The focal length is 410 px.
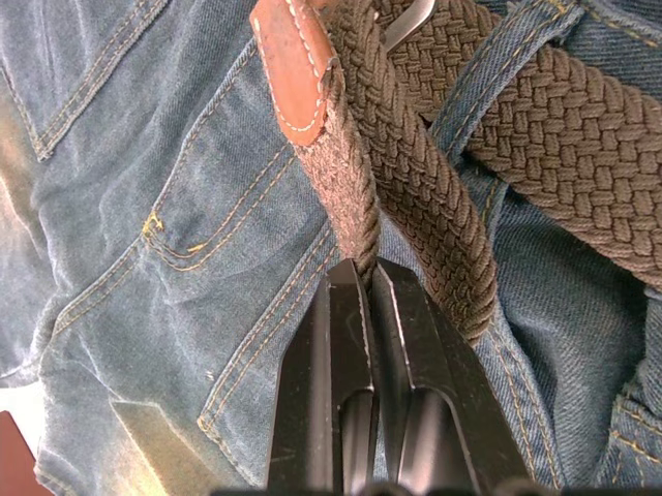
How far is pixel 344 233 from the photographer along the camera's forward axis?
95mm

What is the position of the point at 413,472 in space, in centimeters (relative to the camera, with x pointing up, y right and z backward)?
(-3.7, 1.3, -6.6)

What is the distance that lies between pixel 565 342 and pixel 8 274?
33.6cm

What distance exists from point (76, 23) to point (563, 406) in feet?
0.849

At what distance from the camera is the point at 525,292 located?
0.354 feet

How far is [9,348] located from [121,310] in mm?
158

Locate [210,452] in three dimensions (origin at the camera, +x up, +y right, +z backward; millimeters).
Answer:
(-106, -63, -210)

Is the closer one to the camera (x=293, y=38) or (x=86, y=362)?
(x=293, y=38)

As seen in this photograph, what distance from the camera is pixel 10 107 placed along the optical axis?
23.6 centimetres

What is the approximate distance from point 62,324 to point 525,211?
0.255 meters

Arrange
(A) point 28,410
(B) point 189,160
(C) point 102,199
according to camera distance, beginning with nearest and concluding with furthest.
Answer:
(B) point 189,160, (C) point 102,199, (A) point 28,410

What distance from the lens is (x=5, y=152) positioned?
0.804ft

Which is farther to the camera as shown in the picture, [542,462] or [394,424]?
[542,462]

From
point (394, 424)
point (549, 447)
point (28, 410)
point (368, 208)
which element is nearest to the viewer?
point (394, 424)

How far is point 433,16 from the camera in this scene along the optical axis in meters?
0.104

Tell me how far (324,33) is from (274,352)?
0.427 feet

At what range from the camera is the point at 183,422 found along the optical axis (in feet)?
0.704

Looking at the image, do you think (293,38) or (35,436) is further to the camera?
(35,436)

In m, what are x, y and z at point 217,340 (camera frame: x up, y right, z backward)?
(-0.044, -0.054, -0.191)

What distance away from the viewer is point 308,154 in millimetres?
96

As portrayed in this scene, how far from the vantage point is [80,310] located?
23.2cm

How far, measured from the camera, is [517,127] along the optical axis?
96 mm

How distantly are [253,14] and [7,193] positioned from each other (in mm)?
239
